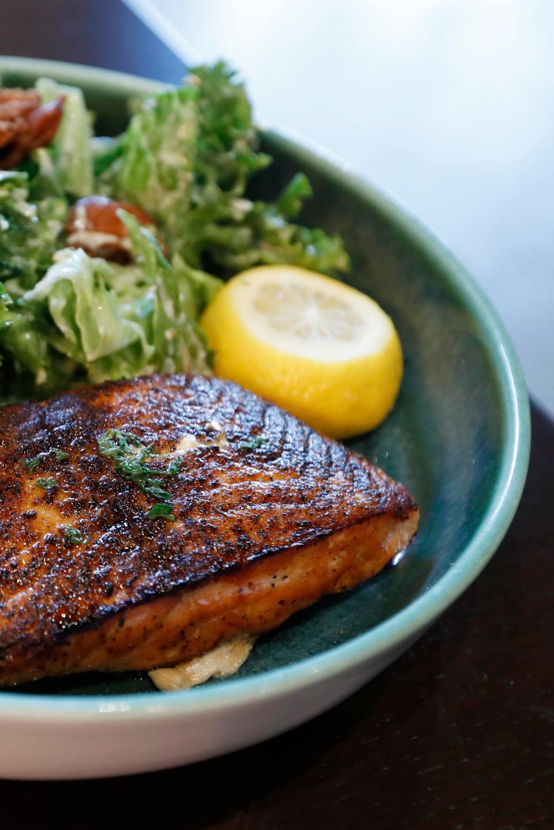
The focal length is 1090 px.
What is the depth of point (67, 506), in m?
0.25
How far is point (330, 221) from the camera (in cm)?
35.6
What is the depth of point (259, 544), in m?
0.25
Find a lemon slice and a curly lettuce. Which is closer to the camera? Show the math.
Lemon slice: pixel (307, 347), depth ≈ 30.9 cm
Curly lettuce: pixel (213, 182), depth ≈ 35.5 cm
Compare the depths: 30.9 < 35.5
Closer to the camera: lemon slice
